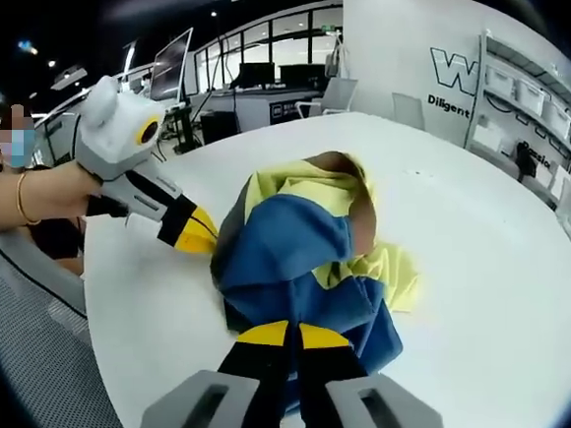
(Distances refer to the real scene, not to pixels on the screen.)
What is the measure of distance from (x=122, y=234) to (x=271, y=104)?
6.588ft

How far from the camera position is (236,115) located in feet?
7.354

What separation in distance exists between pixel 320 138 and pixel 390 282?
1.553 feet

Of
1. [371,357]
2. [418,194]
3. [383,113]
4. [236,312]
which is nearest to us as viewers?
[371,357]

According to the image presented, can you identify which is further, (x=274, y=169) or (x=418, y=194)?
(x=418, y=194)

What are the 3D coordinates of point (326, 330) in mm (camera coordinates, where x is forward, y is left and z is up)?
(95, -21, -60)

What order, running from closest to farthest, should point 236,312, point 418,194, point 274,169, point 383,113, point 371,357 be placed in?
point 371,357 → point 236,312 → point 274,169 → point 418,194 → point 383,113

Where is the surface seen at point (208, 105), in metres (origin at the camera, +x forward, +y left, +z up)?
(2.555, 1.109, 1.577)

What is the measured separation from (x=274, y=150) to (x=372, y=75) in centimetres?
234.7

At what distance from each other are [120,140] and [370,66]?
2690 millimetres

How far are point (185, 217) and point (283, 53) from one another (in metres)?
4.109

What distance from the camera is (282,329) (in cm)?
9.5

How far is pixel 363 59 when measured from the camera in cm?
184.5

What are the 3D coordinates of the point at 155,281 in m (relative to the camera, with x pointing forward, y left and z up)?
(0.186, 0.144, -0.072)

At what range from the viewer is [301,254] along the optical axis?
0.437 ft

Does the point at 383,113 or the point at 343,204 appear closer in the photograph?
the point at 343,204

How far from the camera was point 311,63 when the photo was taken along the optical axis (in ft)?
8.974

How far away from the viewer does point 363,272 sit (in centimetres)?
14.7

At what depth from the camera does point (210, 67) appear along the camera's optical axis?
4139mm

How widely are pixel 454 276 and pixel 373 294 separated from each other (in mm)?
141

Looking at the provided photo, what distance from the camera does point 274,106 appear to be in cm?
192.6

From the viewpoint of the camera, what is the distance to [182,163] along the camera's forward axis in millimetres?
447

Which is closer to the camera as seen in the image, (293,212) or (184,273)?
(293,212)
